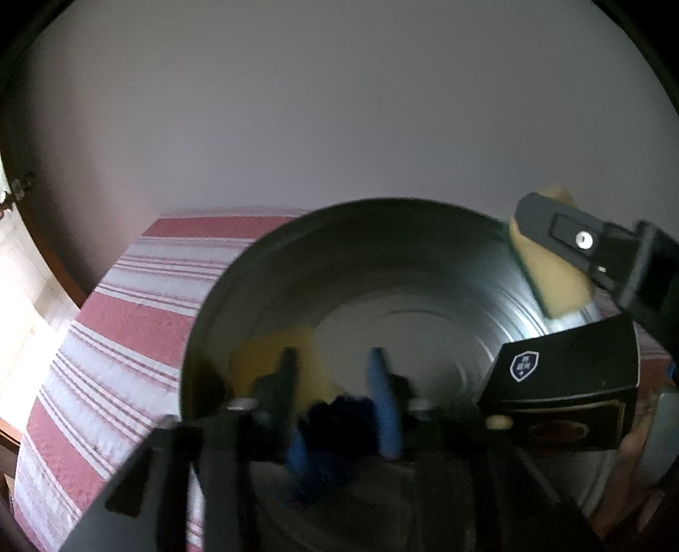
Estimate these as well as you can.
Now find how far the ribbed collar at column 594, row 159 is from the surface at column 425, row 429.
ribbed collar not visible
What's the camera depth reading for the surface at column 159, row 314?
0.221 m
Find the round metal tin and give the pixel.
column 425, row 272
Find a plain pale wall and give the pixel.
column 340, row 106
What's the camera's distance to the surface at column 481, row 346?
0.179 m
